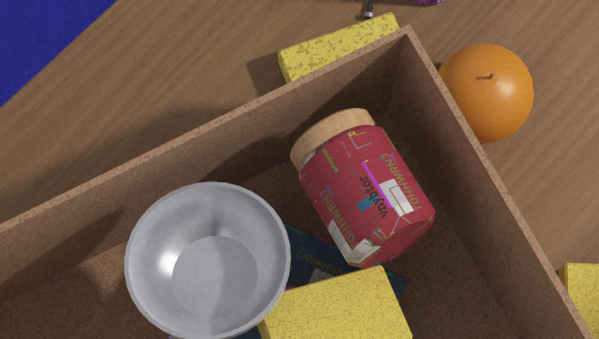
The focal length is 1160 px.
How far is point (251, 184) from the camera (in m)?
0.940
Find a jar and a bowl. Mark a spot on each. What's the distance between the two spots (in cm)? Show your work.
Jar: pixel (362, 188), depth ≈ 78.1 cm
Bowl: pixel (208, 261), depth ≈ 81.4 cm
Offset across the image ≈ 11.8 cm
Depth offset = 81.4 − 78.1 = 3.3 cm
Straight-line distance = √(offset across the image² + depth offset²) = √(11.8² + 3.3²) = 12.3 cm
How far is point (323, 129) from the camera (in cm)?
80.2
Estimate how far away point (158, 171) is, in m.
0.804
